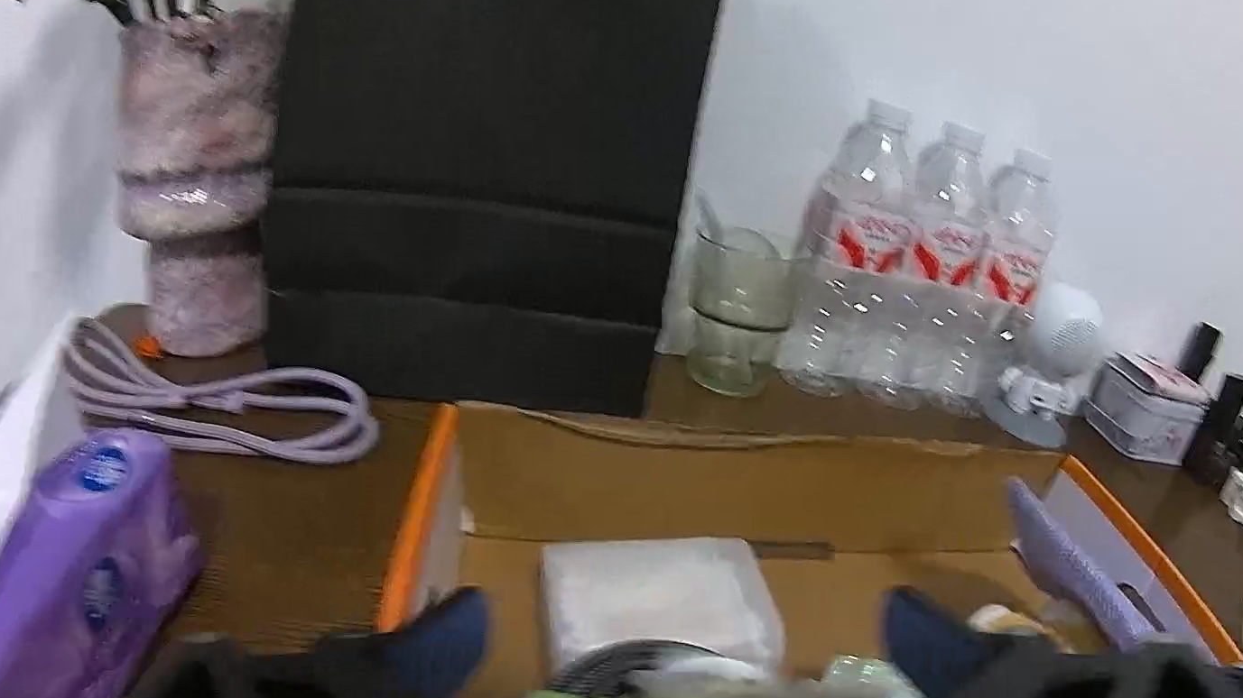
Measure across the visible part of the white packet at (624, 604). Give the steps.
Real span ≈ 8.7 cm
Endpoints: (542, 606), (773, 601)
Apparent span = √((773 − 542)² + (606 − 601)²) = 231 px
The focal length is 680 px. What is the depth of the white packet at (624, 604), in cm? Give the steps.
Distance from the camera = focal length × real span ÷ apparent span = 680 × 8.7 ÷ 231 = 25.6 cm
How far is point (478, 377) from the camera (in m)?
0.406
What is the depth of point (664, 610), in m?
0.238
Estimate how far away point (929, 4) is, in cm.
40.8
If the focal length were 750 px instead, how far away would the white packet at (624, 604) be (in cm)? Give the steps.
Distance from the camera = focal length × real span ÷ apparent span = 750 × 8.7 ÷ 231 = 28.2 cm
